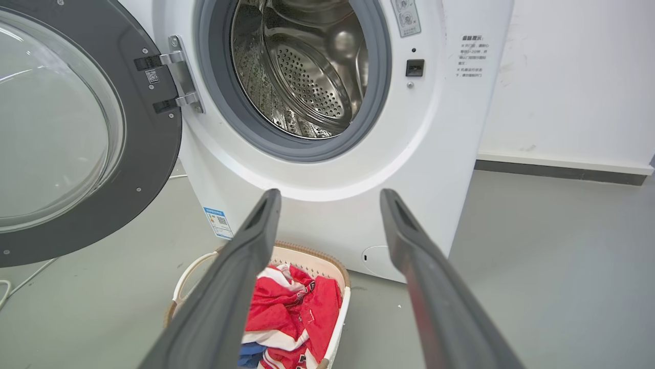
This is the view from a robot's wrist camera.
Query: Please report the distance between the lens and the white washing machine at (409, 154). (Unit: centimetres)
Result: approx. 39.4cm
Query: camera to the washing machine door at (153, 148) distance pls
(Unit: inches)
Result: approx. 18.3in
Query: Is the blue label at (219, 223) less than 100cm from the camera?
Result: yep
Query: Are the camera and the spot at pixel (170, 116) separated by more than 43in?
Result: nope
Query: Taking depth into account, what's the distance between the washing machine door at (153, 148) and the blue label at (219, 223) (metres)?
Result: approx. 0.292m
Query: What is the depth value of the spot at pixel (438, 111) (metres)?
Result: approx. 0.341m
